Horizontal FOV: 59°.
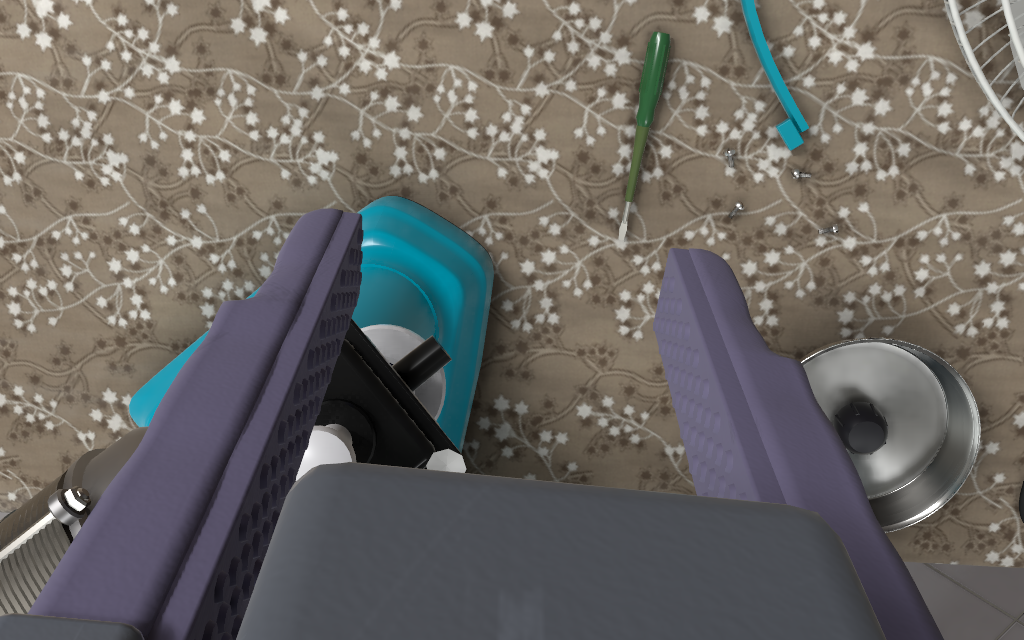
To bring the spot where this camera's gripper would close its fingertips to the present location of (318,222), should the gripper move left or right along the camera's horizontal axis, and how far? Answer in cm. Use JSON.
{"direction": "left", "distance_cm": 3.3}

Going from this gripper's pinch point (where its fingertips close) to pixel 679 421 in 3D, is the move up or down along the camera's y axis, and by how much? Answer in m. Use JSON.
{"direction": "down", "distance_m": 0.025}

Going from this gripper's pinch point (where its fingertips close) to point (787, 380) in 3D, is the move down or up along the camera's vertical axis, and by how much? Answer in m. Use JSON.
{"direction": "down", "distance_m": 0.018}

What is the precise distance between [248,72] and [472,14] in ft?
0.54

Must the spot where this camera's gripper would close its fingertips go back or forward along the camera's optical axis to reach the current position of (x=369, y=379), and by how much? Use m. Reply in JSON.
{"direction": "forward", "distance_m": 0.068}

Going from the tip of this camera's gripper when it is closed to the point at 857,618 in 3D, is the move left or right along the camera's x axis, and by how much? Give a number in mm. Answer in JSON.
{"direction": "right", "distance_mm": 17}

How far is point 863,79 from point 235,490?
59.3cm

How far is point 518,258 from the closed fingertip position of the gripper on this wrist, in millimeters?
490

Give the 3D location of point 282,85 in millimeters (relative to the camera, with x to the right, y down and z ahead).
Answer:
(-161, -165, 636)

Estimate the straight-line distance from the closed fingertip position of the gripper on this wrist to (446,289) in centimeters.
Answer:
42.2

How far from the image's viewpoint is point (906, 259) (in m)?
0.63

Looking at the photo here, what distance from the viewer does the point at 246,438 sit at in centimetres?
10.3

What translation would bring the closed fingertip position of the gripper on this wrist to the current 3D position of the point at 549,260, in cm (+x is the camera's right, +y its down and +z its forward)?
(2.7, -3.4, 48.7)

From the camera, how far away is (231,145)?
653 millimetres

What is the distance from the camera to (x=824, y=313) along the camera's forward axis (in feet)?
2.12

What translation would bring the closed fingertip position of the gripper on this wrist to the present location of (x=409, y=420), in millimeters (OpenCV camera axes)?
(-27, 36, 70)

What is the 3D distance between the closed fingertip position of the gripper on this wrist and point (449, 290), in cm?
42.3

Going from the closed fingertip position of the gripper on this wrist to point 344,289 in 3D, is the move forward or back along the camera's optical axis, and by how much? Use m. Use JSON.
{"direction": "back", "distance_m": 0.019}

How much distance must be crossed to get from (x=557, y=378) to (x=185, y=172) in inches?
12.34

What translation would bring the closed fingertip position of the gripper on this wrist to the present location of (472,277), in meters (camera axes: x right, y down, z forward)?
(-0.027, -0.019, 0.440)
